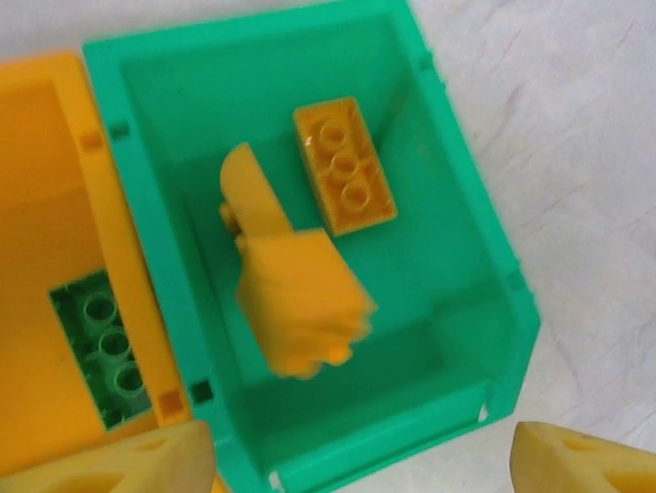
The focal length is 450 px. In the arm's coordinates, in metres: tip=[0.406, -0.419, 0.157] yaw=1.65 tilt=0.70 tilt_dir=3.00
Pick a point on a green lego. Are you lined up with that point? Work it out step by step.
Green lego: pixel (101, 354)
Going straight down, the gripper lands at: (312, 409)
Gap right in the picture ≈ -0.089 m
Gap up in the picture ≈ 0.023 m
Picture right, in the arm's axes = (cos(yaw), sin(yaw)) = (cos(1.65), sin(1.65)) = (-0.079, 0.997)
Picture up, in the arm's axes = (-sin(yaw), cos(yaw)) = (-0.997, -0.079)
Move = gap right × picture right + gap up × picture up = -0.089 × (-0.079, 0.997) + 0.023 × (-0.997, -0.079) = (-0.016, -0.091) m
Target = tip + move = (0.406, -0.419) + (-0.016, -0.091) = (0.390, -0.510) m
Length of the move = √((-0.016)² + (-0.091)²) = 0.092 m
Lined up (within 0.02 m)? 0.092 ≥ 0.02, so no
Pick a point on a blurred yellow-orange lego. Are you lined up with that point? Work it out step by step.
Blurred yellow-orange lego: pixel (300, 299)
Going straight down, the gripper lands at: (312, 409)
Gap right in the picture ≈ -0.011 m
Gap up in the picture ≈ 0.040 m
Picture right, in the arm's axes = (cos(yaw), sin(yaw)) = (cos(1.65), sin(1.65)) = (-0.079, 0.997)
Picture up, in the arm's axes = (-sin(yaw), cos(yaw)) = (-0.997, -0.079)
Move = gap right × picture right + gap up × picture up = -0.011 × (-0.079, 0.997) + 0.040 × (-0.997, -0.079) = (-0.039, -0.014) m
Target = tip + move = (0.406, -0.419) + (-0.039, -0.014) = (0.367, -0.433) m
Length of the move = √((-0.039)² + (-0.014)²) = 0.041 m
Lined up (within 0.02 m)? 0.041 ≥ 0.02, so no
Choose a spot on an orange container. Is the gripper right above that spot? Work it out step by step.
Orange container: pixel (46, 205)
Going straight down, the gripper lands at: (312, 409)
Gap right in the picture ≈ -0.127 m
Gap up in the picture ≈ 0.092 m
Picture right, in the arm's axes = (cos(yaw), sin(yaw)) = (cos(1.65), sin(1.65)) = (-0.079, 0.997)
Picture up, in the arm's axes = (-sin(yaw), cos(yaw)) = (-0.997, -0.079)
Move = gap right × picture right + gap up × picture up = -0.127 × (-0.079, 0.997) + 0.092 × (-0.997, -0.079) = (-0.082, -0.134) m
Target = tip + move = (0.406, -0.419) + (-0.082, -0.134) = (0.324, -0.553) m
Length of the move = √((-0.082)² + (-0.134)²) = 0.157 m
Lined up (within 0.02 m)? 0.157 ≥ 0.02, so no
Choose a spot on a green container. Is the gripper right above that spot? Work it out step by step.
Green container: pixel (487, 218)
Going straight down, the gripper lands at: (312, 409)
Gap right in the picture ≈ 0.055 m
Gap up in the picture ≈ 0.070 m
Picture right, in the arm's axes = (cos(yaw), sin(yaw)) = (cos(1.65), sin(1.65)) = (-0.079, 0.997)
Picture up, in the arm's axes = (-sin(yaw), cos(yaw)) = (-0.997, -0.079)
Move = gap right × picture right + gap up × picture up = 0.055 × (-0.079, 0.997) + 0.070 × (-0.997, -0.079) = (-0.074, 0.049) m
Target = tip + move = (0.406, -0.419) + (-0.074, 0.049) = (0.332, -0.370) m
Length of the move = √((-0.074)² + 0.049²) = 0.089 m
Lined up (within 0.02 m)? 0.089 ≥ 0.02, so no
